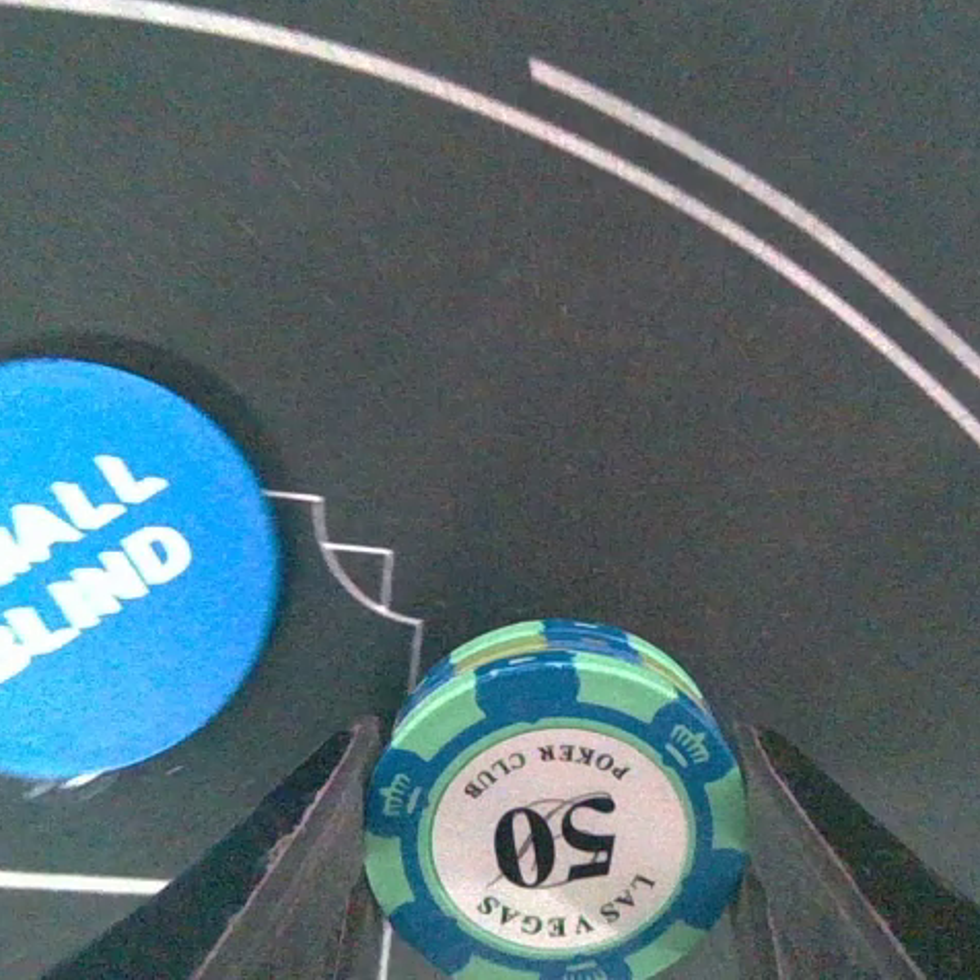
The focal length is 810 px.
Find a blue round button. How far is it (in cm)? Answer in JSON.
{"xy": [79, 542], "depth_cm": 9.1}
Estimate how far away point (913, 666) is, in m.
0.109
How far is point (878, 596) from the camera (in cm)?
10.8
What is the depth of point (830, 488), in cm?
10.7
